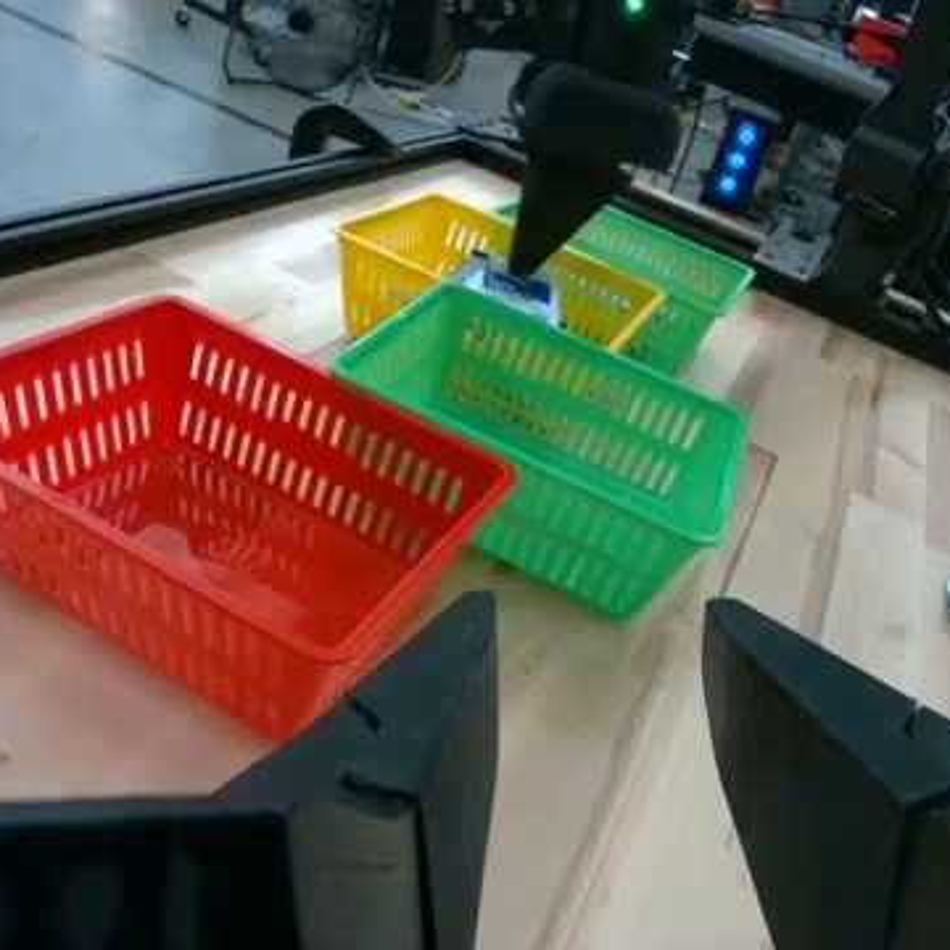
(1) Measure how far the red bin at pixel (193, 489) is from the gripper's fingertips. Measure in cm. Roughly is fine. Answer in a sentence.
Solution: Right now, the red bin at pixel (193, 489) is 27cm from the gripper tips.
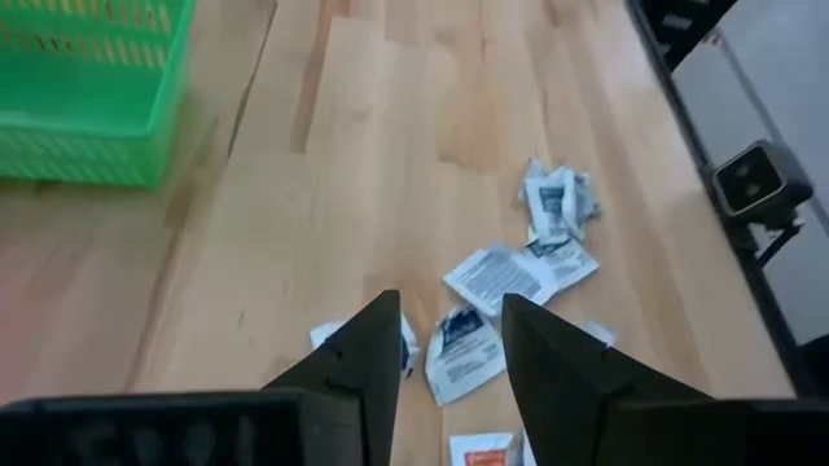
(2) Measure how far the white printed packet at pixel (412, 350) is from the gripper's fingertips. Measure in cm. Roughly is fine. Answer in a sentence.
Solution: Right now, the white printed packet at pixel (412, 350) is 11cm from the gripper tips.
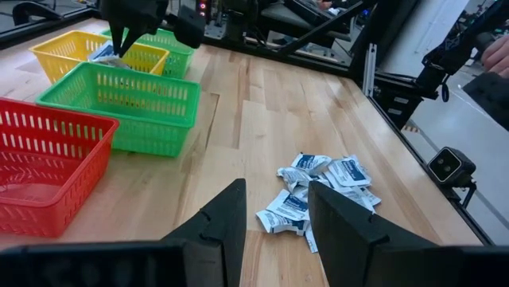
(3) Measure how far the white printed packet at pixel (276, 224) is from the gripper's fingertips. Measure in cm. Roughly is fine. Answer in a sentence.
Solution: Right now, the white printed packet at pixel (276, 224) is 17cm from the gripper tips.
